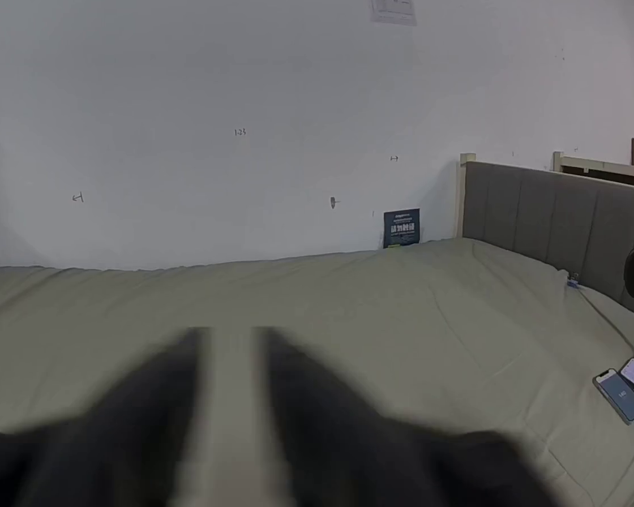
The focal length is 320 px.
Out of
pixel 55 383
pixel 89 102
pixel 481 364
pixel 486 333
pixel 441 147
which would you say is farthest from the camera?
pixel 441 147

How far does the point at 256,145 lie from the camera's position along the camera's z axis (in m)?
1.094

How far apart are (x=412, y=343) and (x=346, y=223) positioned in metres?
0.690

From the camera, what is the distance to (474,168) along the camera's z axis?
1.230 meters

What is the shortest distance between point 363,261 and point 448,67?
36.43 inches

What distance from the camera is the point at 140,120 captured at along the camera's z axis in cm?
94.3

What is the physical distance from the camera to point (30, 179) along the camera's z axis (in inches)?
34.56

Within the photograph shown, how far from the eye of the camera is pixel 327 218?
1262 millimetres

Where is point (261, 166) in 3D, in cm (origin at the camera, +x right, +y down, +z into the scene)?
(-19.5, -31.6, 112.4)

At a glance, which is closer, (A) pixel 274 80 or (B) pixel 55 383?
(B) pixel 55 383

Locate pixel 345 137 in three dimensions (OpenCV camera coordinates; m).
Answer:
(0.122, -0.433, 1.181)

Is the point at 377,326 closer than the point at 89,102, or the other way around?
the point at 377,326

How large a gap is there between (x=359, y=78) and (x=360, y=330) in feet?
3.021

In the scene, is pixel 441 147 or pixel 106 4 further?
pixel 441 147

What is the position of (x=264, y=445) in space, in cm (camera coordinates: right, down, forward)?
(-6.0, 29.2, 43.7)

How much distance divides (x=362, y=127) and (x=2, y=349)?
135.0 centimetres

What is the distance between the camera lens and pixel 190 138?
3.340 feet

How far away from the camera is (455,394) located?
534mm

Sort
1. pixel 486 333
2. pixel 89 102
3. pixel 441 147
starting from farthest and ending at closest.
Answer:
1. pixel 441 147
2. pixel 89 102
3. pixel 486 333

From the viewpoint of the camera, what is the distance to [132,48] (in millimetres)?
843

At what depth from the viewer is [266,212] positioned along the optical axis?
1.181 metres

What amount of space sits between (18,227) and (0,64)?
716 mm

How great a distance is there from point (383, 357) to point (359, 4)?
123.2 cm
